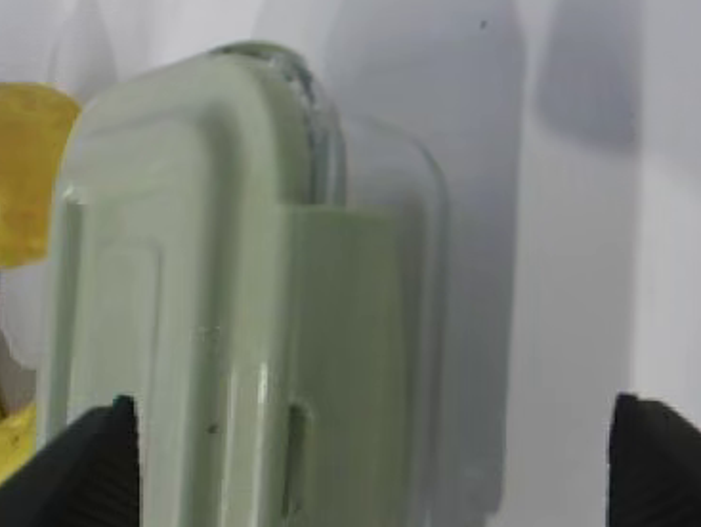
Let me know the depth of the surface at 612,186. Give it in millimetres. around 180 millimeters
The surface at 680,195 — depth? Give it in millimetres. around 168 millimeters
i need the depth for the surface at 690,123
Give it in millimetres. around 167 millimeters
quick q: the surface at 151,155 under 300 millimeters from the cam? yes
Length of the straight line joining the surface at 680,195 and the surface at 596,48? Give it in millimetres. around 37 millimeters
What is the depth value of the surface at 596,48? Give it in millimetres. around 186 millimeters
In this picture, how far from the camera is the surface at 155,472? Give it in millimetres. around 176 millimeters
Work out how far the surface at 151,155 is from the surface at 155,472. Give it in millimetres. around 61 millimeters
